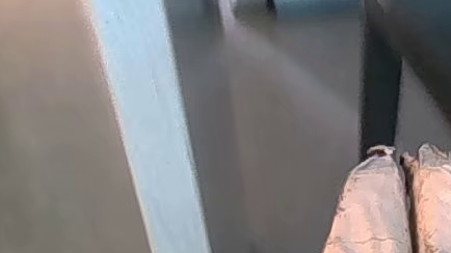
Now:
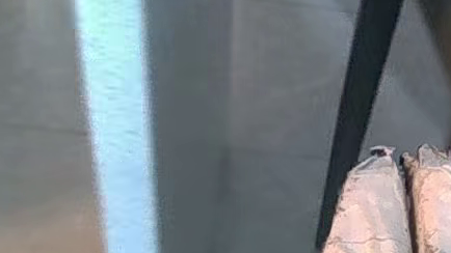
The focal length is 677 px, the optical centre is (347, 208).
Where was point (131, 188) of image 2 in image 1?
out of view
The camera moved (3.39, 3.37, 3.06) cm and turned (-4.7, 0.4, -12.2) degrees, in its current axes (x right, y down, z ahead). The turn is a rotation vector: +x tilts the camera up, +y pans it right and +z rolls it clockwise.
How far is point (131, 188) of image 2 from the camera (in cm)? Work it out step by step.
In image 1: out of view, so can't triangulate
Depth by eye ≈ 49.1 cm
